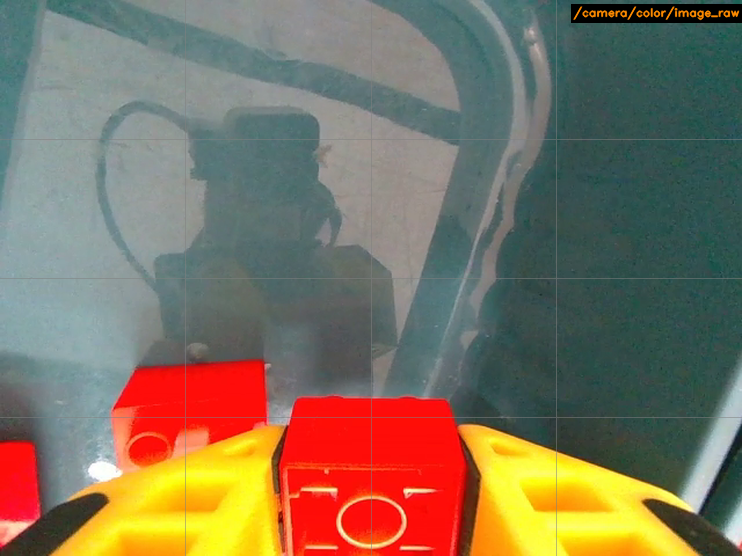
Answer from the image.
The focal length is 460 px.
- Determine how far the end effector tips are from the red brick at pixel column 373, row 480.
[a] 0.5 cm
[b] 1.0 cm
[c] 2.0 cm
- c
